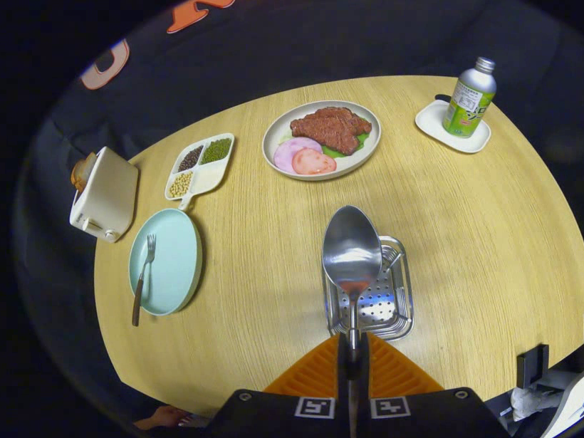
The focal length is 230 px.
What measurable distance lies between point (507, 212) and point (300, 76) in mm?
650

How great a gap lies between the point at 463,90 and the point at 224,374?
62.2cm

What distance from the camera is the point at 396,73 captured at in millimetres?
503

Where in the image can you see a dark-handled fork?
(142, 278)

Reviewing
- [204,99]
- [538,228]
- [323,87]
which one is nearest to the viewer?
[538,228]

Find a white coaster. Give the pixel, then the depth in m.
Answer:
(468, 144), 0.314 m

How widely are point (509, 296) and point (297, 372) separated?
12.46 inches

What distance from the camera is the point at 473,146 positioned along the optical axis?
1.015 ft

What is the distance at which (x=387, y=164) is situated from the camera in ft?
1.14

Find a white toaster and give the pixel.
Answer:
(105, 196)

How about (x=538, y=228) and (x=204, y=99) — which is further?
(x=204, y=99)

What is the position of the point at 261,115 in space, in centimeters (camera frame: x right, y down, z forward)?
(-8.9, -28.4, 51.6)

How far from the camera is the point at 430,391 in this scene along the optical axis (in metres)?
0.06

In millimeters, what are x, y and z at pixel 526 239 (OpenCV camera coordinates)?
(348, 25, 218)

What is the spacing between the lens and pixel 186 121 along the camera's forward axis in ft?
2.36

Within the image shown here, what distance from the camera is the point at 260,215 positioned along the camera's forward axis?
14.79 inches

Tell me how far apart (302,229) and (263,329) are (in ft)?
0.57

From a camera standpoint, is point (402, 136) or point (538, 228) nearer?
point (538, 228)

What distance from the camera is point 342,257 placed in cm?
14.6

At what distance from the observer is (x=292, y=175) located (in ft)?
1.18

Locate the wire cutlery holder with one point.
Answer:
(391,303)

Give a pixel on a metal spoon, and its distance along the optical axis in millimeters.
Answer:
(352, 251), 146 millimeters

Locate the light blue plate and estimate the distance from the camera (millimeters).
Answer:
[174, 261], 388 millimeters
